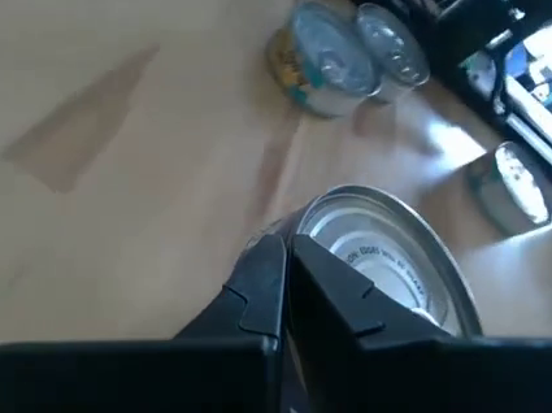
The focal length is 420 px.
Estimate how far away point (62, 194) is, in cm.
18.0
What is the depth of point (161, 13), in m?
0.267
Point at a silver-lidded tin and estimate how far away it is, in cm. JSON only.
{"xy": [504, 178], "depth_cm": 37.4}
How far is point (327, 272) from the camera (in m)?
0.081
